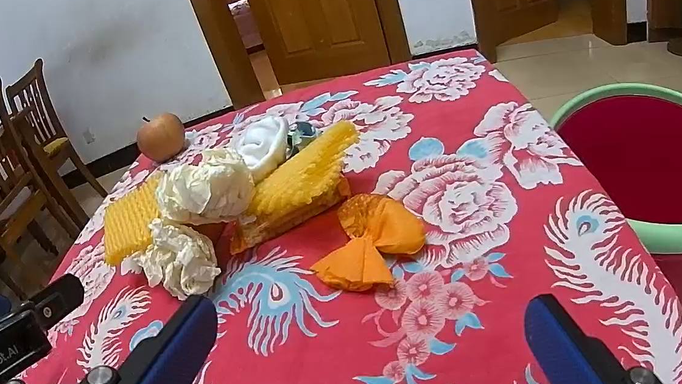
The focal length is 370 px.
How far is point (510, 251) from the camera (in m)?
0.210
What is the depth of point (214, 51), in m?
1.732
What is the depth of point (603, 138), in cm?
38.3
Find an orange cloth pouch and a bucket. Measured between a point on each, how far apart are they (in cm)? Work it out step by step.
Orange cloth pouch: at (376, 222), depth ≈ 23.3 cm
Bucket: at (680, 172), depth ≈ 34.1 cm
Gap across the image ≈ 38.1 cm
Depth gap = 34.1 - 23.3 = 10.8 cm
Straight-line distance = √(gap across the image² + depth gap²) = √(38.1² + 10.8²) = 39.6 cm
